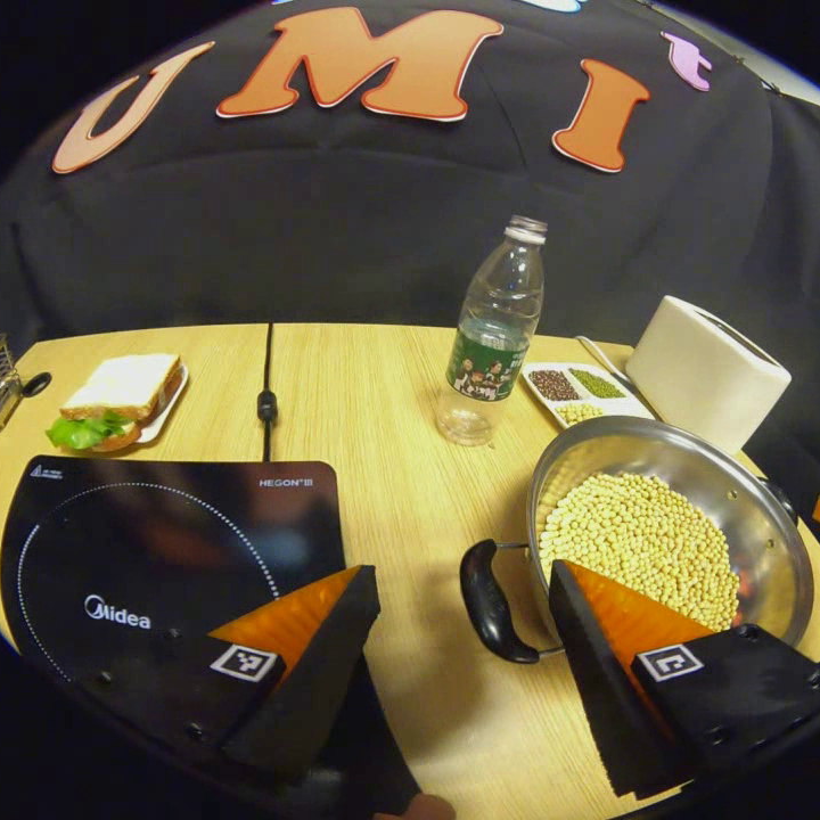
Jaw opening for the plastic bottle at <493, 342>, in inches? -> Around 2.4 in.
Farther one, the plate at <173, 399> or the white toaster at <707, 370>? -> The white toaster.
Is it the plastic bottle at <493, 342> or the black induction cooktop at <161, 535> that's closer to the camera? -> The black induction cooktop.
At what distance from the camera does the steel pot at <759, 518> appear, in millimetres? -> Around 254 mm.
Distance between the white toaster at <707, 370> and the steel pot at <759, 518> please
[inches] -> Around 8.3 in.
